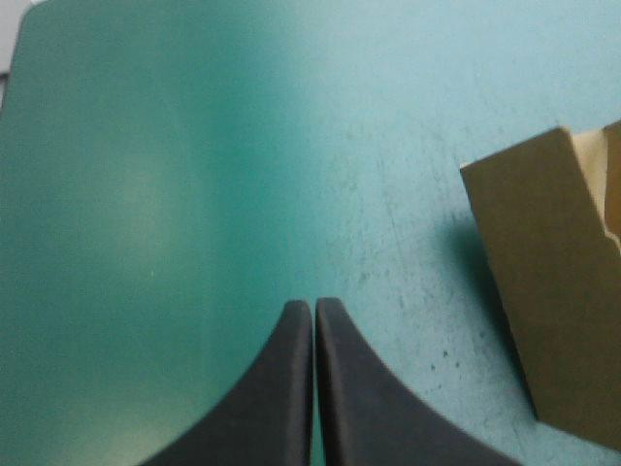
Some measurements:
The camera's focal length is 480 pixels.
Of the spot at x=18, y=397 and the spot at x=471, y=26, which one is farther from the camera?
The spot at x=471, y=26
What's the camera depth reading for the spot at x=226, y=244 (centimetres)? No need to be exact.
About 39 cm
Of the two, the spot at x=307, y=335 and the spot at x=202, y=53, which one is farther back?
The spot at x=202, y=53
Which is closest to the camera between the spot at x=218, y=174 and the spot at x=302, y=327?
The spot at x=302, y=327
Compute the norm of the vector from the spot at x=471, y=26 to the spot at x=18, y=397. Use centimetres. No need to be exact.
About 49 cm
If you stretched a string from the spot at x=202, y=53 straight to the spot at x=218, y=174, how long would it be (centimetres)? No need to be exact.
About 14 cm
